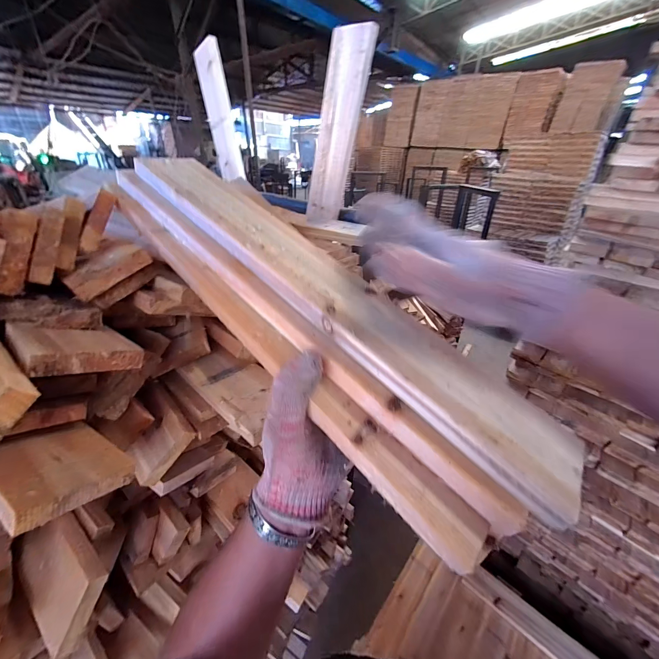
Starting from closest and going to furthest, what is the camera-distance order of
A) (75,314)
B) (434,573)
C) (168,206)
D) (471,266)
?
1. (471,266)
2. (75,314)
3. (168,206)
4. (434,573)

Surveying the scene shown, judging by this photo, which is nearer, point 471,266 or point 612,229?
point 471,266

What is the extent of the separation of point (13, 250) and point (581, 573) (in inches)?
54.87

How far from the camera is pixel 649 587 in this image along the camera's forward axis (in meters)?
0.746

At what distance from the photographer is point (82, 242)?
305mm

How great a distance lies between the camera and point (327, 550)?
1073 millimetres

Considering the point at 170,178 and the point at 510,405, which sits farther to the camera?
the point at 170,178

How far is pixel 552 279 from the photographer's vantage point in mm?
201

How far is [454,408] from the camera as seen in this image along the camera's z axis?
0.199m

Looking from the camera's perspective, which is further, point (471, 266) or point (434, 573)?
point (434, 573)

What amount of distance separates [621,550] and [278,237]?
1.137 m

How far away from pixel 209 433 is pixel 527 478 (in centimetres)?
31.6

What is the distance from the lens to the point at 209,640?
0.237 m

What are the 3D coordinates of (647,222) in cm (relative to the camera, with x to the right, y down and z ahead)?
(56.1, -18.8, 52.0)

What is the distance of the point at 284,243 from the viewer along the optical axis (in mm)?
290

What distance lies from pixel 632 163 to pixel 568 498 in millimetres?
667

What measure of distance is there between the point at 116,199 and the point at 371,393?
35.3 centimetres

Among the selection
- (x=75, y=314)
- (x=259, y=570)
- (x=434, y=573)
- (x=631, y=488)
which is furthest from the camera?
(x=434, y=573)

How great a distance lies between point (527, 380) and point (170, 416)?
796 mm

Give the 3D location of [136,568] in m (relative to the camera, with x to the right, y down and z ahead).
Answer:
(-0.258, 0.320, 0.395)

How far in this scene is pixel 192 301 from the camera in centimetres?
28.8

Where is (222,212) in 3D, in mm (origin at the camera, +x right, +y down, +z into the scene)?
(-109, -119, 300)

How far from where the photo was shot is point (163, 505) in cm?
40.8
